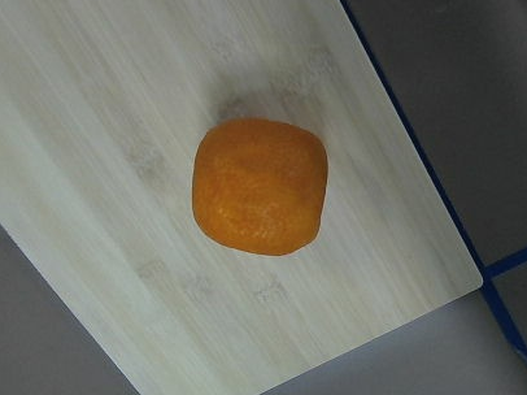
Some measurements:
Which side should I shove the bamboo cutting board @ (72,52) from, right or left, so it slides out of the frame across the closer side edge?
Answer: right
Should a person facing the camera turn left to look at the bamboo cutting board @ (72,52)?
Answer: no
